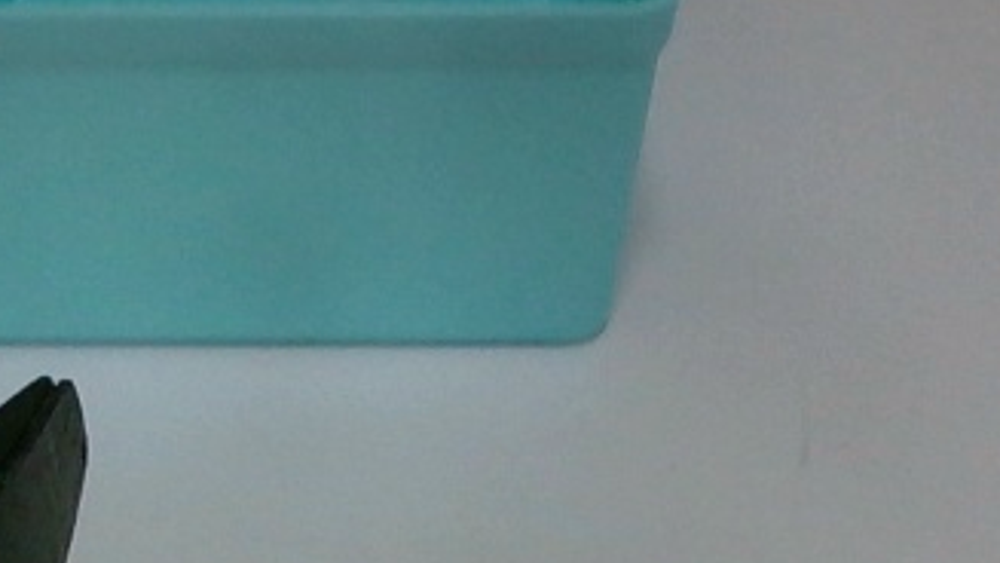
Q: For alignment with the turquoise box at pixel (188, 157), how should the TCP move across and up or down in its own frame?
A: Move the gripper 70 mm to the left and 83 mm down.
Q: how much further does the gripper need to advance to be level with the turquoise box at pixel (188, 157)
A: The turquoise box is 174 mm ahead.
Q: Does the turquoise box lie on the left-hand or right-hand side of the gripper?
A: Looks like left.
